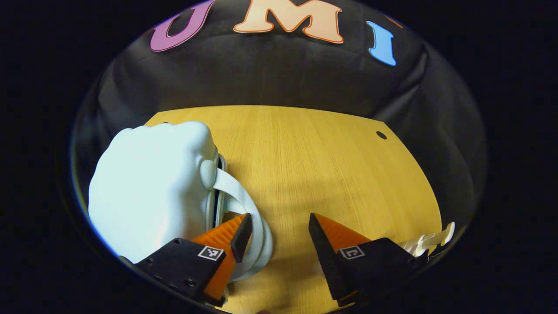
Work out how far pixel (338, 141) is from the wooden table at pixel (314, 165). [millimetres] No need to be exact. Digits only.
143
Work out how far pixel (385, 140) is from pixel (309, 202). [millimetres] No need to be exact. Digits only.
433
Work out how far pixel (250, 105) is from pixel (312, 150). [millimetres] No need to be exact. Digits only.
298
Work out how far pixel (318, 147) is from pixel (308, 156). [millimetres] No need to be exact. Digits only.
49
What is the distance between the camera and the wooden table at pixel (314, 165)? [millimetres] No need to be exact. Digits only.
297
Can you tell me whether pixel (250, 105) or pixel (318, 147) is closer to the camera?
pixel (318, 147)
